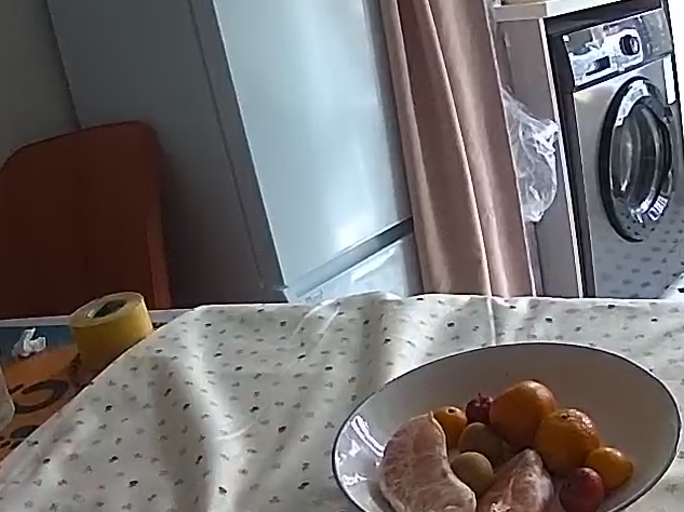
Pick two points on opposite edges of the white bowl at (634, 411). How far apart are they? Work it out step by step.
Actual size ≈ 20.2 cm
Edge pixels: (334, 469), (679, 431)
Size in the image = √((679 − 334)² + (469 − 431)²) = 347 px
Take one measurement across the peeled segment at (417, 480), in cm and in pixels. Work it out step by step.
Actual size ≈ 4.2 cm
Edge pixels: (383, 497), (449, 465)
Size in the image = √((449 − 383)² + (497 − 465)²) = 73 px
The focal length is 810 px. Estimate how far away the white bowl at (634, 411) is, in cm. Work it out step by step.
Distance from the camera = focal length × actual size ÷ size in the image = 810 × 20.2 ÷ 347 = 47.2 cm
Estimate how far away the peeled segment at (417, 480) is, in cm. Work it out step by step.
Distance from the camera = focal length × actual size ÷ size in the image = 810 × 4.2 ÷ 73 = 46.6 cm
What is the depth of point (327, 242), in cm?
136.0
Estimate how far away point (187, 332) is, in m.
0.779
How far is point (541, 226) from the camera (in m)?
1.804
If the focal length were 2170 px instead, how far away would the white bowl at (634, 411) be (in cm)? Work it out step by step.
Distance from the camera = focal length × actual size ÷ size in the image = 2170 × 20.2 ÷ 347 = 126.3 cm
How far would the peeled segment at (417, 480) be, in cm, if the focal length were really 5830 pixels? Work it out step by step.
Distance from the camera = focal length × actual size ÷ size in the image = 5830 × 4.2 ÷ 73 = 335.4 cm
